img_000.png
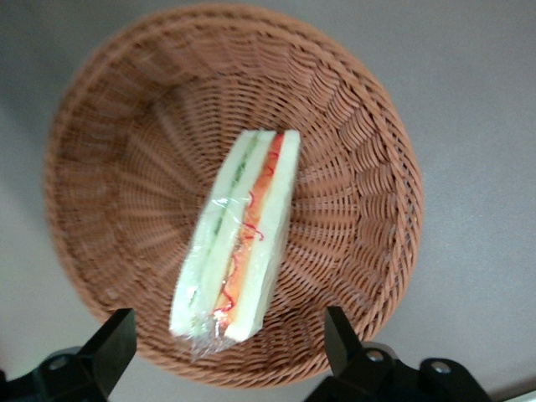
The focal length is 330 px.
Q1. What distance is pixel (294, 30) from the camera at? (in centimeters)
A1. 20.2

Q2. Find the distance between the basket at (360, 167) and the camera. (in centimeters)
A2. 24.7

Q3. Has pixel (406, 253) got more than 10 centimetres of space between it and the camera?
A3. Yep.

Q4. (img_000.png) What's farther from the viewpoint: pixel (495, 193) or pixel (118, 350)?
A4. pixel (495, 193)

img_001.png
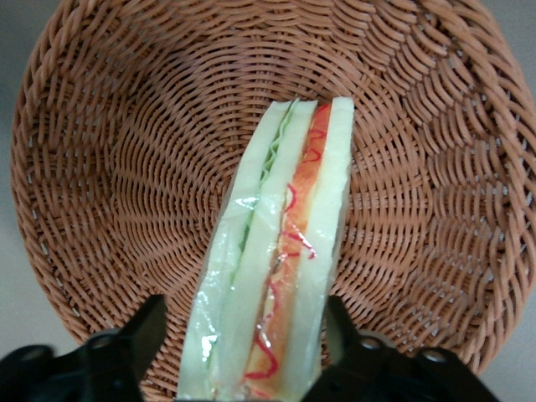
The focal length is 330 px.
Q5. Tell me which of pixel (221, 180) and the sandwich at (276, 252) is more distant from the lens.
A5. pixel (221, 180)

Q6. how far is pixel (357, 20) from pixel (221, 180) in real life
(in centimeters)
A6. 12.5

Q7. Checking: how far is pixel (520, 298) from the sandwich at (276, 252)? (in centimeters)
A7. 12.0

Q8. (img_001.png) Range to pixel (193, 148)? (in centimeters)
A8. 21.9

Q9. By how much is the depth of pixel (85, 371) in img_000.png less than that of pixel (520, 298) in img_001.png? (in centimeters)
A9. 4.6

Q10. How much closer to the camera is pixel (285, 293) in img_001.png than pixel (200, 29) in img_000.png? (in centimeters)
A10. 9.3

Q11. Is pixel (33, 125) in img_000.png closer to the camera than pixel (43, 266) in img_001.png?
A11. Nope.

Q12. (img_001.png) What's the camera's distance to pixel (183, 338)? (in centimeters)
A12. 24.8

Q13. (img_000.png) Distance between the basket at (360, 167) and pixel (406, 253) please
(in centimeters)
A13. 7.1

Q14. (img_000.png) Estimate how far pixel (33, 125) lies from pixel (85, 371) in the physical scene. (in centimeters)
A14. 30.5

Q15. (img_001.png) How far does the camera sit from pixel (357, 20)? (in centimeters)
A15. 16.0

